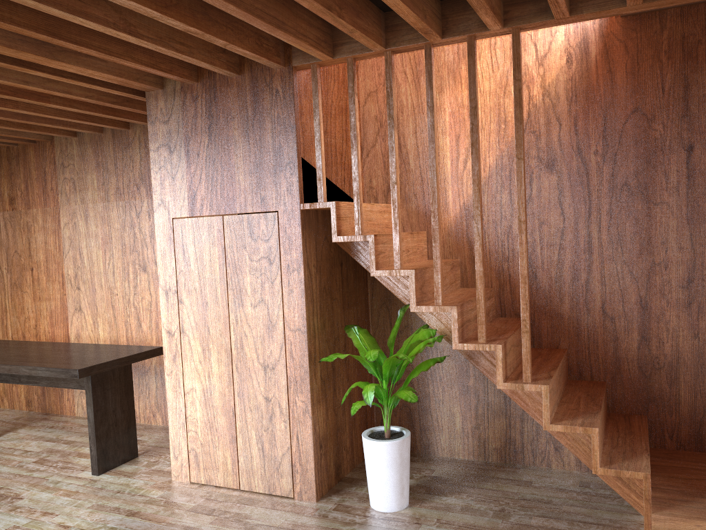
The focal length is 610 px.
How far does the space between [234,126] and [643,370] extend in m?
2.59

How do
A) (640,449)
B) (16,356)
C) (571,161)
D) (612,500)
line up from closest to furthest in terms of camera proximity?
1. (640,449)
2. (612,500)
3. (571,161)
4. (16,356)

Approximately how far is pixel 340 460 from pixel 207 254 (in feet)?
4.61

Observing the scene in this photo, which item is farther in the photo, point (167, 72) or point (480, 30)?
point (167, 72)

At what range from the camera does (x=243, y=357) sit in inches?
133

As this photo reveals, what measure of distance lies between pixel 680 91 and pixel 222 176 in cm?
245

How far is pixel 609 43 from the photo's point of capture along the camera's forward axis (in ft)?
10.8

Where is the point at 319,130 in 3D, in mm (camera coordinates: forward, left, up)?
(3135, 223, 706)

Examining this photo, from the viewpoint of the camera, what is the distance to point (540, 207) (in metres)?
3.49

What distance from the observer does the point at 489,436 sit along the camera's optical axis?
3709 millimetres

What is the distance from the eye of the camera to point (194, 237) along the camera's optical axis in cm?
346

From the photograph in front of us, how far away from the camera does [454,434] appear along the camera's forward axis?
12.5 feet

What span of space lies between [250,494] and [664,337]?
7.93ft

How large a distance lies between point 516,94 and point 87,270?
3.76 meters

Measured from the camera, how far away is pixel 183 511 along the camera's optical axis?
3.24 m

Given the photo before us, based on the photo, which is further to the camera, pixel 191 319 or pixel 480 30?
pixel 191 319

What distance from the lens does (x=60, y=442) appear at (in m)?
4.47

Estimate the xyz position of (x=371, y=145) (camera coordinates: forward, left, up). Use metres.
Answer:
(3.88, -0.05, 0.78)

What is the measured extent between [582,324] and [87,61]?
294 cm

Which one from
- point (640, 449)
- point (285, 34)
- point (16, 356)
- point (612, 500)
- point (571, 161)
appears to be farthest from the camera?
point (16, 356)

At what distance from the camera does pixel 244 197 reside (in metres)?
3.31

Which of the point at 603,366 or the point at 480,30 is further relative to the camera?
the point at 603,366

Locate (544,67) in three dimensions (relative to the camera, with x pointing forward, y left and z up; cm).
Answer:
(342, -101, 112)
